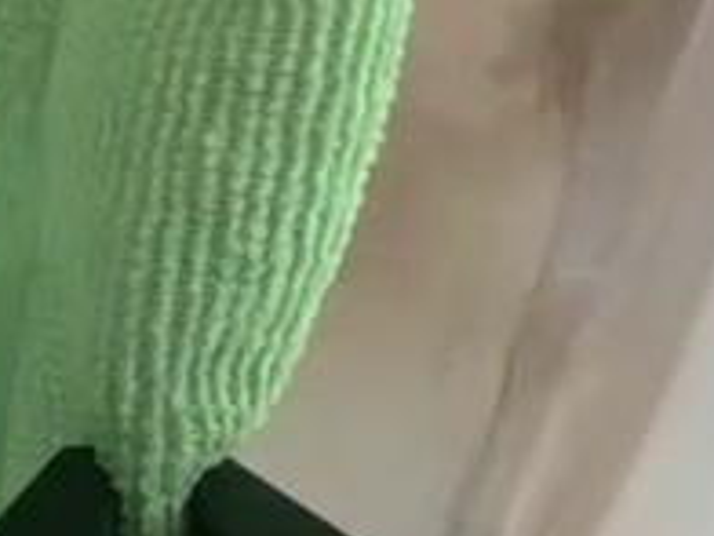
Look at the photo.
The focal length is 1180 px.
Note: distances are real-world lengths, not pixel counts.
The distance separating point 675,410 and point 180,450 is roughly 4in.
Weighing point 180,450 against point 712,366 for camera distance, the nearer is point 180,450.
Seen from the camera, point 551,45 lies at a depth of 6in.
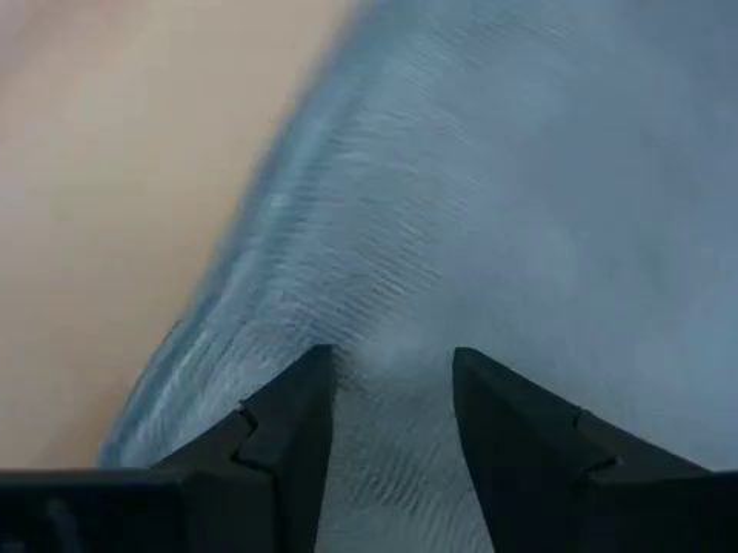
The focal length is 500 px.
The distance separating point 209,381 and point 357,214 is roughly 2in.
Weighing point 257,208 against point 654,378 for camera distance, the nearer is point 257,208.
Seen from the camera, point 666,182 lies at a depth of 5in.
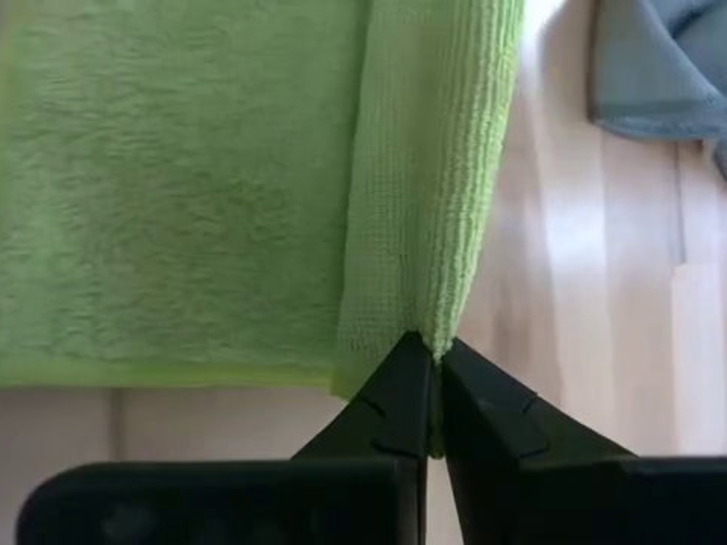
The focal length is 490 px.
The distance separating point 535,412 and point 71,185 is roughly 4in.
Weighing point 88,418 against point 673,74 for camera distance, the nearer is point 88,418.
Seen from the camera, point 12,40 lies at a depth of 4in.
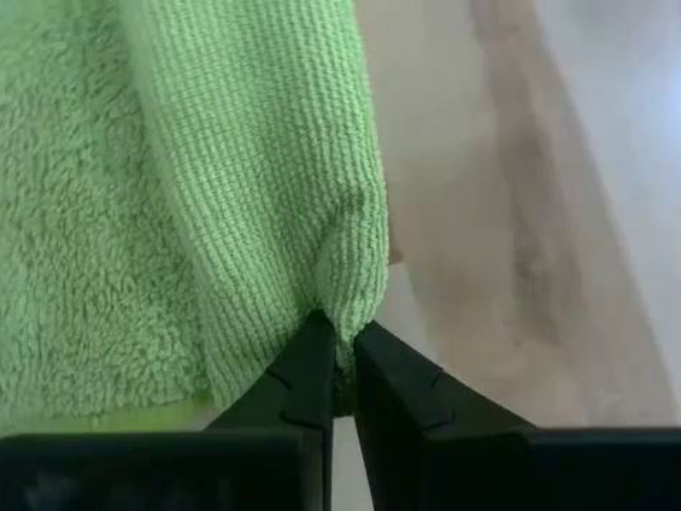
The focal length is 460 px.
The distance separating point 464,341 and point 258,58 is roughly 3in.
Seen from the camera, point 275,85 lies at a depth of 4in.
